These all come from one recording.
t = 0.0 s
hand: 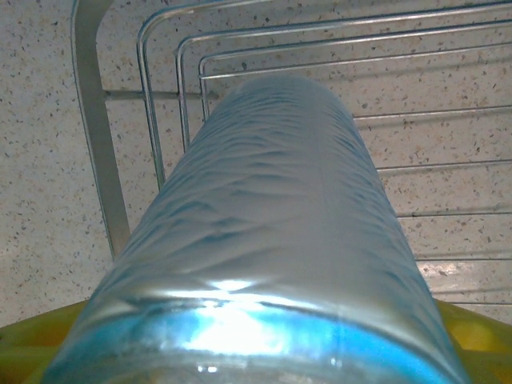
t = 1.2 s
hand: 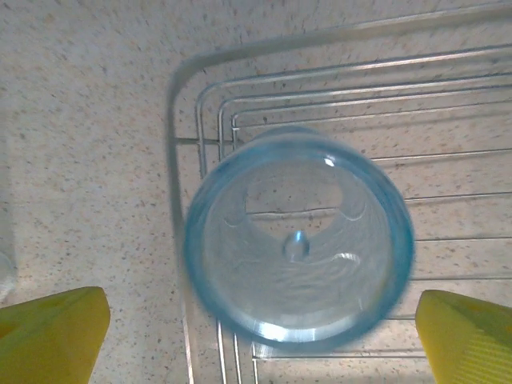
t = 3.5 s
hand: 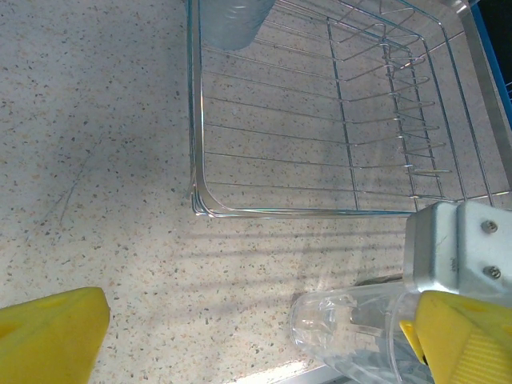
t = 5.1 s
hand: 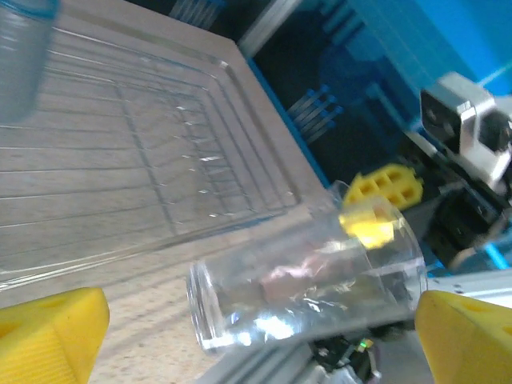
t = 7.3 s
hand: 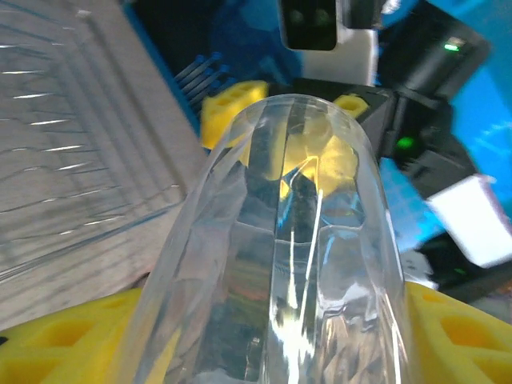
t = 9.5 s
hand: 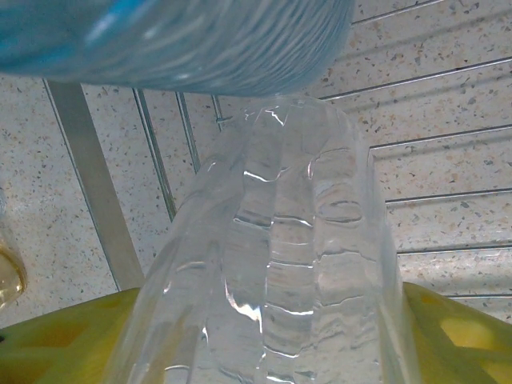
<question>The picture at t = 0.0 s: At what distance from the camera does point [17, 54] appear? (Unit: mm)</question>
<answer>207 mm</answer>
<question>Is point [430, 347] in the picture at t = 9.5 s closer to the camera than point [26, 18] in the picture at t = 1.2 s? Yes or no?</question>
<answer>yes</answer>
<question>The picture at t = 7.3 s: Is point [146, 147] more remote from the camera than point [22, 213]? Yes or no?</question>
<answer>yes</answer>
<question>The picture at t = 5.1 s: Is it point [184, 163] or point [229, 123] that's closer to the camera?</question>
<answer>point [184, 163]</answer>
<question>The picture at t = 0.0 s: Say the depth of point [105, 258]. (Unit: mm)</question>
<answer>244 mm</answer>
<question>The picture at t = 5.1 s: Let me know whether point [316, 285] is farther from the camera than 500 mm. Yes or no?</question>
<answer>no</answer>
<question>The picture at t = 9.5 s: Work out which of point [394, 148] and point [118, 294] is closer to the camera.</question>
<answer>point [118, 294]</answer>
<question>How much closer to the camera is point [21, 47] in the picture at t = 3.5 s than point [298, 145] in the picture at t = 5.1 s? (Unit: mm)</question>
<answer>608 mm</answer>
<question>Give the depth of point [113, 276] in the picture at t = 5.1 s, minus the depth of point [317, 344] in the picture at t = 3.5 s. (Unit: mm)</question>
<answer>84 mm</answer>
